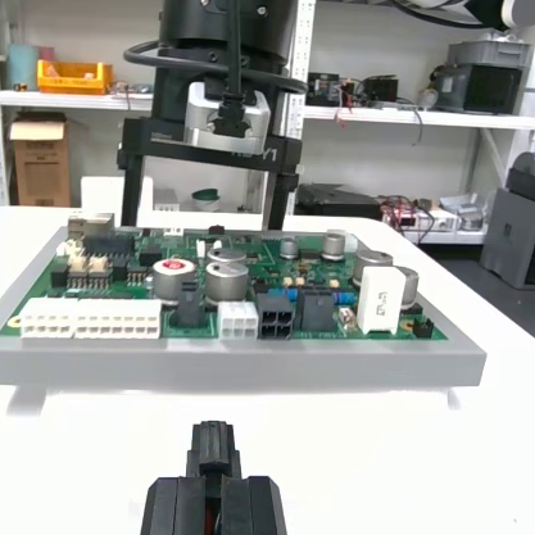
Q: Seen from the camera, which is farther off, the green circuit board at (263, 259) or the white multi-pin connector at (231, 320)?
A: The green circuit board
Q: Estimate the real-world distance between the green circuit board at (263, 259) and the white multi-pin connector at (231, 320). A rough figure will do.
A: 9 centimetres
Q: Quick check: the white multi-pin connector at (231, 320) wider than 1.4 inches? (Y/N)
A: N
